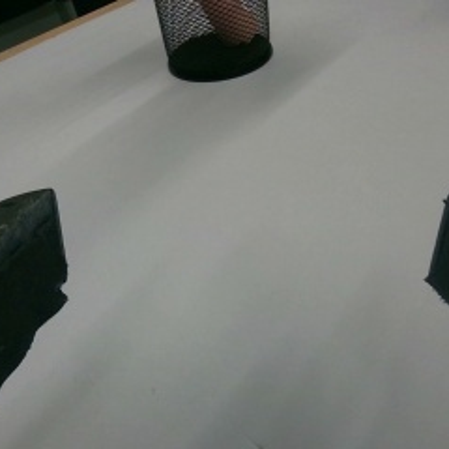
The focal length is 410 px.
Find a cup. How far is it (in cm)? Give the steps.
Pixel: (214, 36)
Edges: (163, 41), (270, 41)
Size in the image = 270 − 163 = 107 px
Real size ≈ 7.9 cm
Distance from the camera = focal length × real size / size in the image = 410 × 7.9 / 107 = 30.3 cm
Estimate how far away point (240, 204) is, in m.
0.20
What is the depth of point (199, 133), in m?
0.25
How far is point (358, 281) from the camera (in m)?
0.16
